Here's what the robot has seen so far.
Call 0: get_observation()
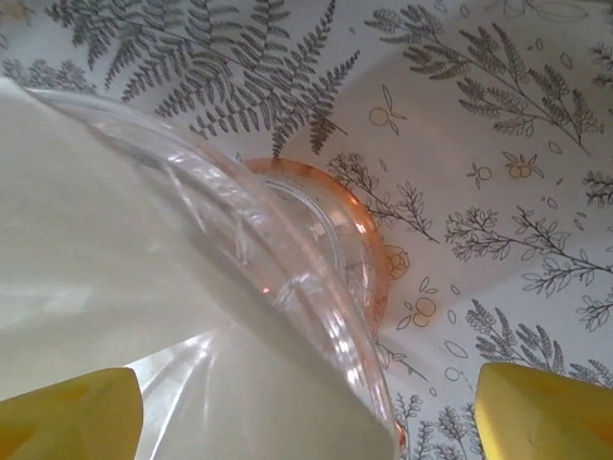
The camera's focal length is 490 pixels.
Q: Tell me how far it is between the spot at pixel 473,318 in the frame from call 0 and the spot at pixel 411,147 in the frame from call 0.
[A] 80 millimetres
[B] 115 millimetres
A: A
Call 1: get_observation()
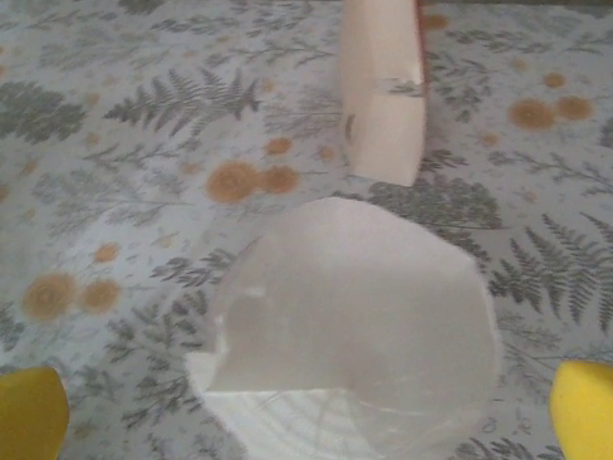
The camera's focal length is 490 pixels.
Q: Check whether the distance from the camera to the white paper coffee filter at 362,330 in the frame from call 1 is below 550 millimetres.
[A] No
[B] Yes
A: B
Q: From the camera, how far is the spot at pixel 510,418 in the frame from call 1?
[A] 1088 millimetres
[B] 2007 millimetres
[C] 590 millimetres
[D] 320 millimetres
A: D
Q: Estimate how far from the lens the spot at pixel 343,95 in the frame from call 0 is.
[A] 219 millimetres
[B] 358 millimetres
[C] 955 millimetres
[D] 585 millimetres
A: A
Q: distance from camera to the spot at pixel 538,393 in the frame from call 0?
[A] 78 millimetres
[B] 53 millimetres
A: A
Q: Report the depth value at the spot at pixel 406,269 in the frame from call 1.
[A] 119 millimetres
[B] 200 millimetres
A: B
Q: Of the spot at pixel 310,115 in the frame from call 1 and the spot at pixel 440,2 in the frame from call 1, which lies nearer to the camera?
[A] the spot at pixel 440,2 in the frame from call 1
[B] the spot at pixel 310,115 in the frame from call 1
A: B
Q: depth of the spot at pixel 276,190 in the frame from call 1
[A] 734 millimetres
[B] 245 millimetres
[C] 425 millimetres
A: C
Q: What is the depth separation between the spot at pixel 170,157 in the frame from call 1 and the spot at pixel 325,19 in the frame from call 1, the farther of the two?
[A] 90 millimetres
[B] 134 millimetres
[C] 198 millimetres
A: A
